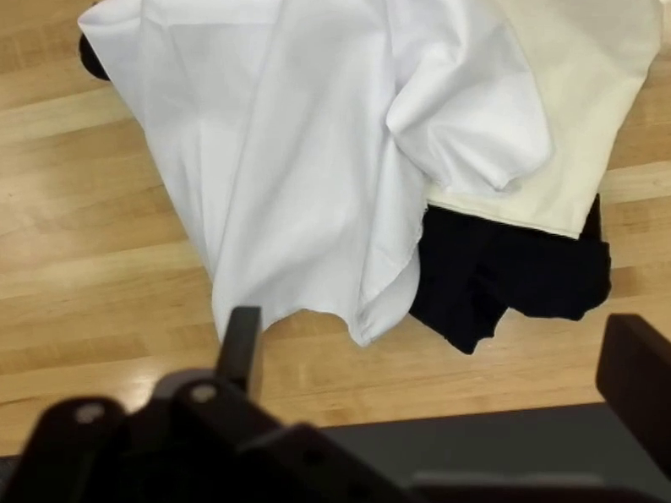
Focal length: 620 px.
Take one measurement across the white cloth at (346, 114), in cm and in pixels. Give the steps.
Physical size ~ 25.6 cm
Opposite edges: (169, 195), (514, 38)
Size in pixels = sqrt((514 - 169)**2 + (195 - 38)**2) = 379 px
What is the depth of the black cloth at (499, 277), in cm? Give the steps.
Physical size ~ 13.3 cm
Opposite edges: (420, 281), (609, 272)
Size in pixels = sqrt((609 - 420)**2 + (281 - 272)**2) = 189 px
Distance = focal length * physical size / size in pixels = 620 * 13.3 / 189 = 43.6 cm
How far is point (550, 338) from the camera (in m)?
0.500
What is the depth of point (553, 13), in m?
0.368
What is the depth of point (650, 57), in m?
0.383
